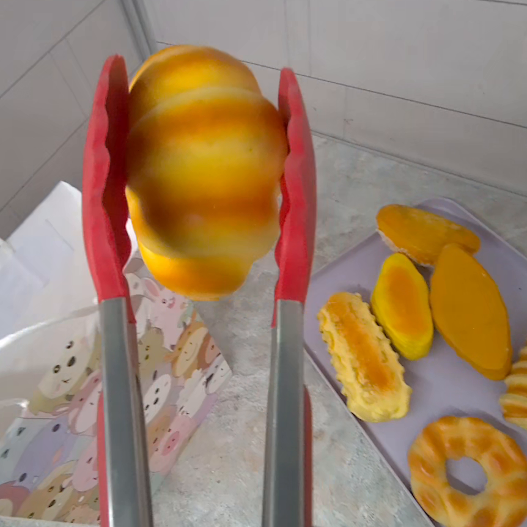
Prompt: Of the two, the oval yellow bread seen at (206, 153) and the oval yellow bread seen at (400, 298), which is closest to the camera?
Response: oval yellow bread seen at (206, 153)

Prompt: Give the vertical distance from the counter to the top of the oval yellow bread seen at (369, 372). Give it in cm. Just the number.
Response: 4.7

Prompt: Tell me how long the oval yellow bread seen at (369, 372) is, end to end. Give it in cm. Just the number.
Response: 14.0

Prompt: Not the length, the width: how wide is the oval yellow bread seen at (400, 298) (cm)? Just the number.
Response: 6.1

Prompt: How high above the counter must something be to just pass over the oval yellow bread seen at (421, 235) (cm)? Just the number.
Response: 5.7

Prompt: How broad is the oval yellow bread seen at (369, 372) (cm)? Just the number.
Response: 6.3

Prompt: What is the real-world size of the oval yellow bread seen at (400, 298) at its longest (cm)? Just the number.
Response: 12.0

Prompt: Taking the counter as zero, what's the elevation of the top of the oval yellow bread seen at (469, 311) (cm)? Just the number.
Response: 6.4

